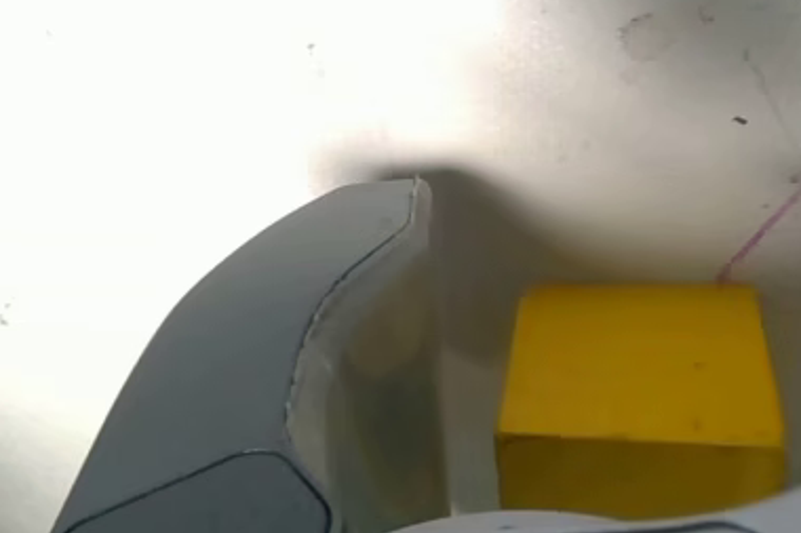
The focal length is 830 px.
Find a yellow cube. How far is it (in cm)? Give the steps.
Position in the image: (639, 411)
Edges: (503, 405), (777, 399)
Size in the image = √((777 - 503)² + (405 - 399)²) = 274 px
Real size ≈ 3.9 cm
Depth = focal length · real size / size in the image = 830 · 3.9 / 274 = 11.8 cm
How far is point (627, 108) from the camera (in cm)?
13.0
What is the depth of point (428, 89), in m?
0.136
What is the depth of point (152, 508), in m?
0.071
